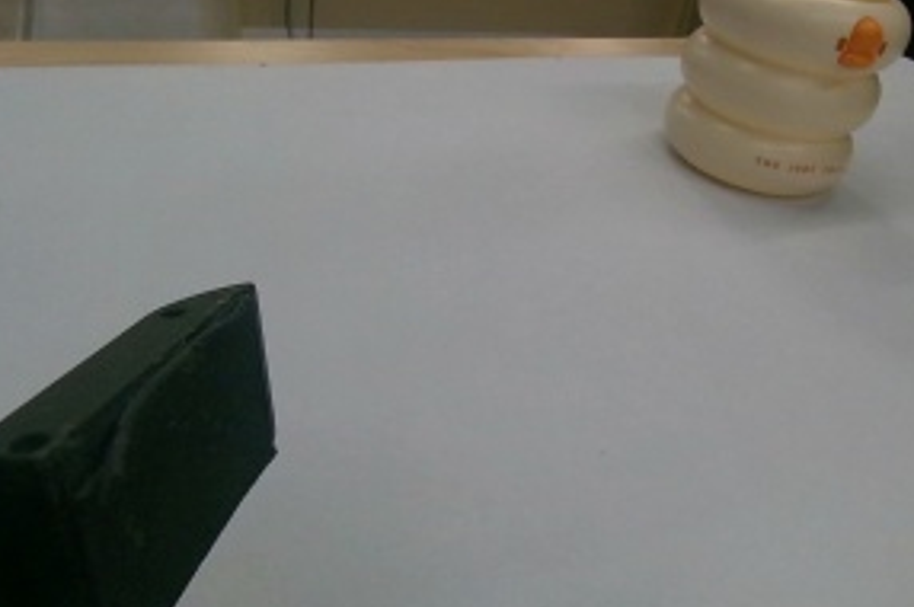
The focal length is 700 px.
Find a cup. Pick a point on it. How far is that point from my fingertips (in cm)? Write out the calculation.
Where the fingertips would meet: pixel (599, 309), depth ≈ 11.2 cm
Cup: pixel (806, 30), depth ≈ 31.1 cm
Ahead = object depth − fingertip depth = 31.1 − 11.2 = 19.9 cm
Right of the fingertips ≈ 11.2 cm
Down from the fingertips ≈ -12.3 cm
Distance = √(ahead² + right² + down²) = √(19.9² + 11.2² + (-12.3)²) = 25.9 cm
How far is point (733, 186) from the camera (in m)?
0.367
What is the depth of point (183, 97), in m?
0.340
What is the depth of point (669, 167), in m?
0.373
